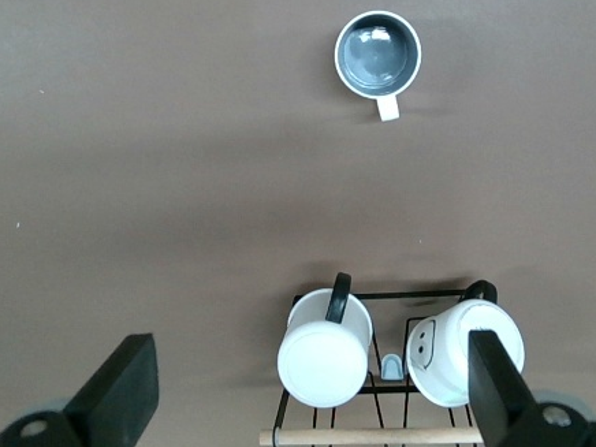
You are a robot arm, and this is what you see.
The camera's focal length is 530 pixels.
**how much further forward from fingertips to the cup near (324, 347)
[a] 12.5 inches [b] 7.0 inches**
[a] 12.5 inches

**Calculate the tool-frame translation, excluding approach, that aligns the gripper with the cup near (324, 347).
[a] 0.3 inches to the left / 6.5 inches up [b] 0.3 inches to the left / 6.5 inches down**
[b] 0.3 inches to the left / 6.5 inches down

